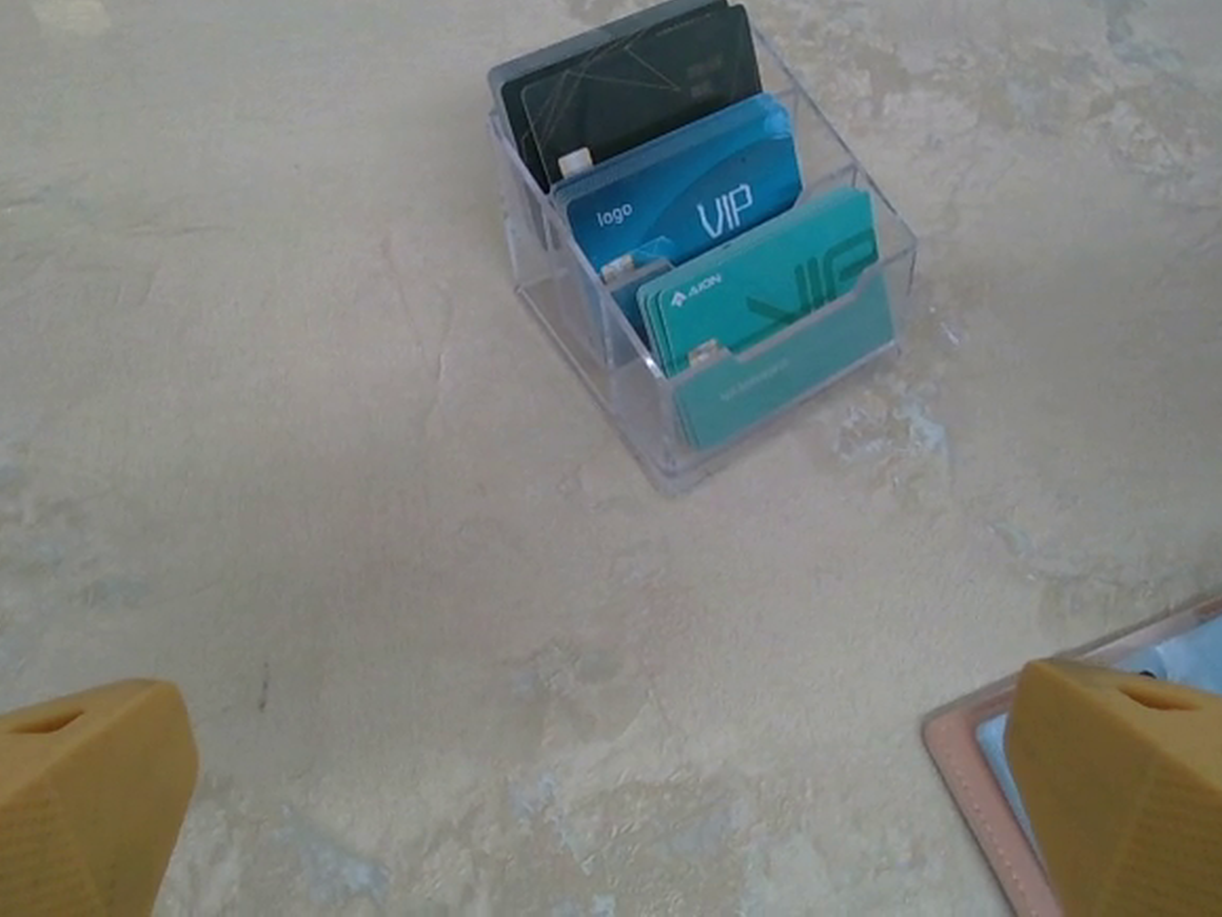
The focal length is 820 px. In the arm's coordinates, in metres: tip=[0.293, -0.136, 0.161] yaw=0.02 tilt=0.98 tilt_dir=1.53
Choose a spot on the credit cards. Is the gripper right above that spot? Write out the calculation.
Credit cards: at (687, 211)
Going straight down, the gripper lands at: (538, 802)
Offset right in the image ≈ 0.039 m
Offset up in the image ≈ 0.165 m
Image right, in the arm's axes = (cos(yaw), sin(yaw)) = (cos(0.02), sin(0.02)) = (1.000, 0.020)
Image up, in the arm's axes = (-sin(yaw), cos(yaw)) = (-0.020, 1.000)
Move = offset right × image right + offset up × image up = 0.039 × (1.000, 0.020) + 0.165 × (-0.020, 1.000) = (0.036, 0.166) m
Target = tip + move = (0.293, -0.136) + (0.036, 0.166) = (0.329, 0.030) m
Length of the move = √(0.036² + 0.166²) = 0.170 m
Lined up (within 0.02 m)? 0.170 ≥ 0.02, so no
